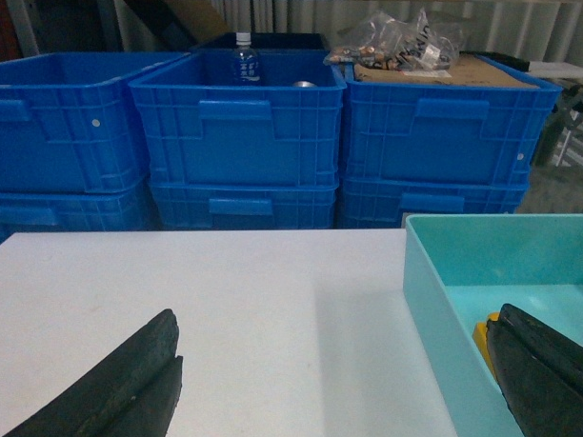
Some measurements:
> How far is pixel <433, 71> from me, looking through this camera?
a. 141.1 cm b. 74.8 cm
b. 74.8 cm
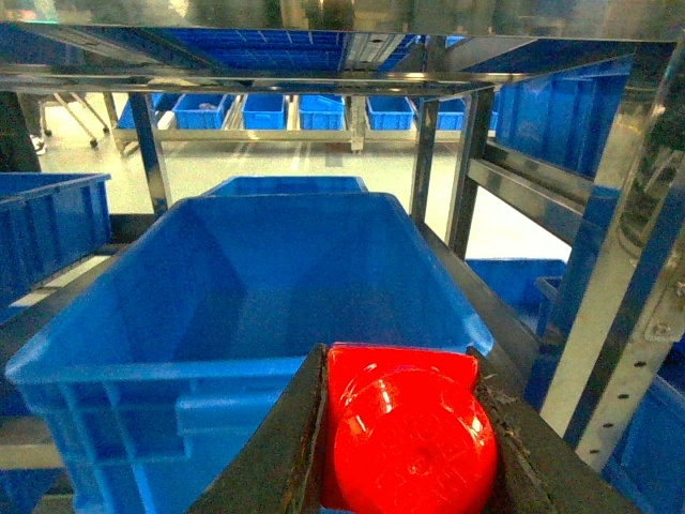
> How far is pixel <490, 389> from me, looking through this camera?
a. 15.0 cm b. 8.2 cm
b. 8.2 cm
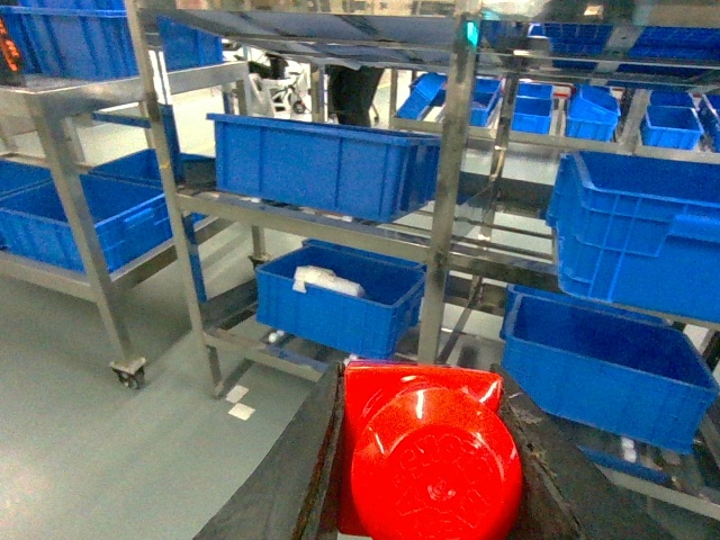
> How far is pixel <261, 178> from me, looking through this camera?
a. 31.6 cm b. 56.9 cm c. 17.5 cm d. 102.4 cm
d. 102.4 cm
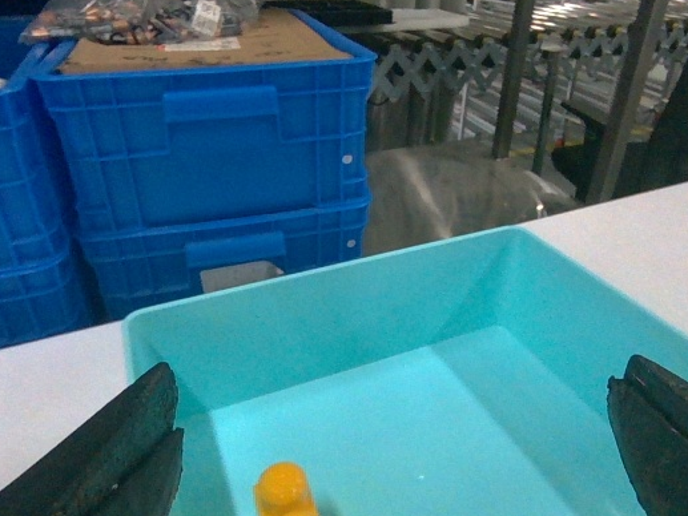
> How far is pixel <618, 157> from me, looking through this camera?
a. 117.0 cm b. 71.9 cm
a. 117.0 cm
